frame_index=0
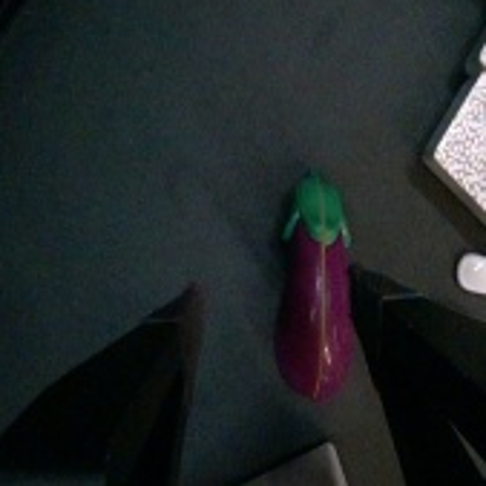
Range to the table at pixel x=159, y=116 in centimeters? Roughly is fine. 23 centimetres
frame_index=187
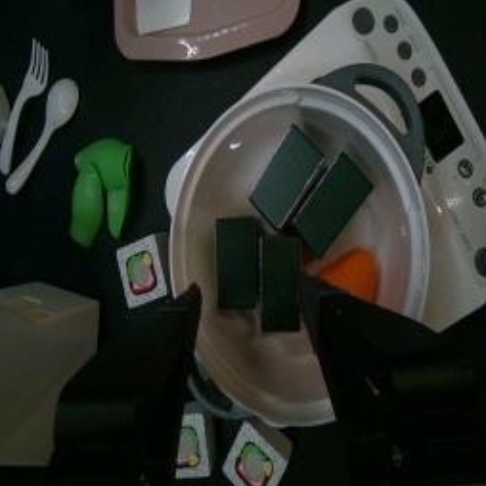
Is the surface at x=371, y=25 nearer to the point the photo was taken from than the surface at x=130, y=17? Yes
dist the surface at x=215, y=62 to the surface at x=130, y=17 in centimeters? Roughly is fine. 8 centimetres
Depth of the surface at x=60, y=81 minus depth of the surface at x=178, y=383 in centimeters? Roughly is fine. 15 centimetres
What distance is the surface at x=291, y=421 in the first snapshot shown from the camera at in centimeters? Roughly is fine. 23 centimetres
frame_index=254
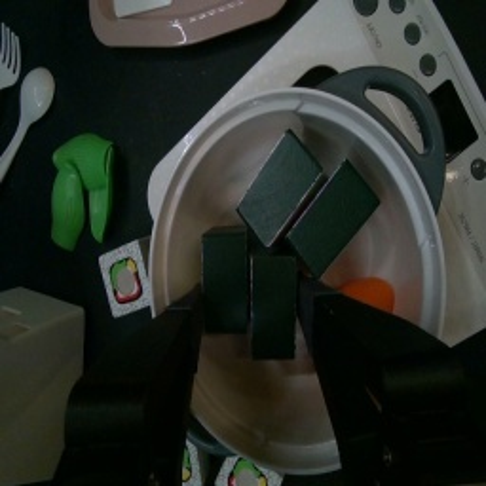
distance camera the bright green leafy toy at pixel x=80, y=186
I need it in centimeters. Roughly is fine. 23 centimetres
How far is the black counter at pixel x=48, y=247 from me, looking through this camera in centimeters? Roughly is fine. 26 centimetres
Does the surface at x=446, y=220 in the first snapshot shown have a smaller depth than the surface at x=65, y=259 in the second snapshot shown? Yes
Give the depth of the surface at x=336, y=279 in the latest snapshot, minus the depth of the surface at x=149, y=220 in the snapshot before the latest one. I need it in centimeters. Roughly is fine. -10 centimetres
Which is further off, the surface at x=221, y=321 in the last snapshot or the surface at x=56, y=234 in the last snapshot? The surface at x=56, y=234 in the last snapshot
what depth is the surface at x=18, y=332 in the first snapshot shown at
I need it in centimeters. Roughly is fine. 25 centimetres
